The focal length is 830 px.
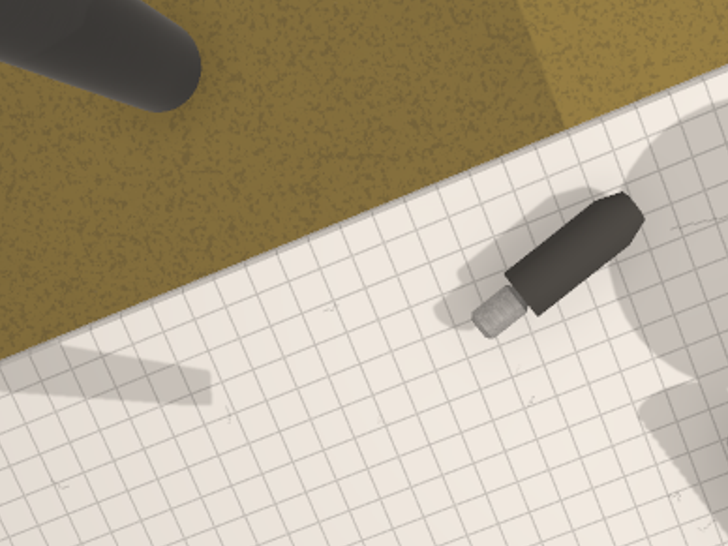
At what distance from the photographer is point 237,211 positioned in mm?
856

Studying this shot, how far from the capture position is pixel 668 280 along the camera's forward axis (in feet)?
0.713

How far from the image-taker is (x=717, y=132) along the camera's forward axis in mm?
213

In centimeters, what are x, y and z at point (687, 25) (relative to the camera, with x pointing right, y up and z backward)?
(31.1, 23.9, -78.9)

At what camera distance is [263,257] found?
0.760 feet

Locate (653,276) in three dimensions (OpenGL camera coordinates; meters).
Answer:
(0.078, -0.001, -0.218)

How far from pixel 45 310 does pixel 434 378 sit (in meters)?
0.745

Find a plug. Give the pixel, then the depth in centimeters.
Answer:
[561, 263], 20.6 centimeters

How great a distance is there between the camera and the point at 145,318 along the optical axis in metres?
0.236

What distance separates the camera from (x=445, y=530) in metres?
0.229

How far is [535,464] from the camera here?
0.738 ft

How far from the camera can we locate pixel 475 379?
8.88 inches
